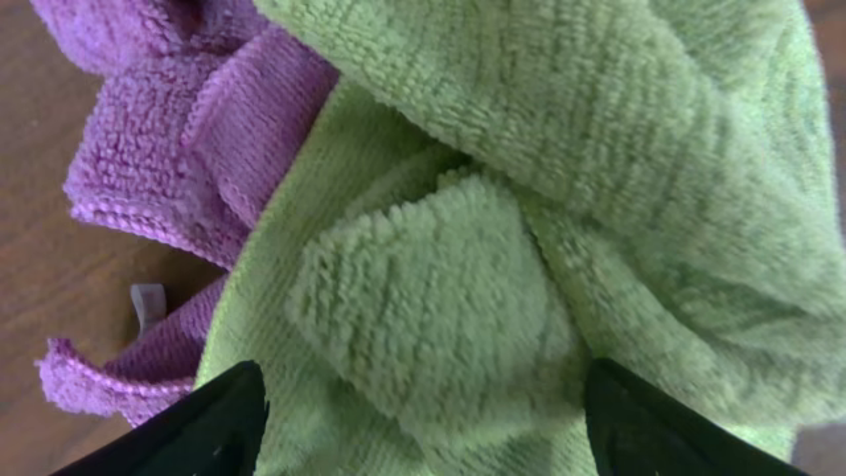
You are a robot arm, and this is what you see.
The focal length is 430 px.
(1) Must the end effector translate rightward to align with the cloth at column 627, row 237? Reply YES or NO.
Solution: YES.
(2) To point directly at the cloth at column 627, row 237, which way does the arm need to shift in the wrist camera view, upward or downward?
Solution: Up.
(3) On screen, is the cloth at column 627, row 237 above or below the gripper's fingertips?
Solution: Above.
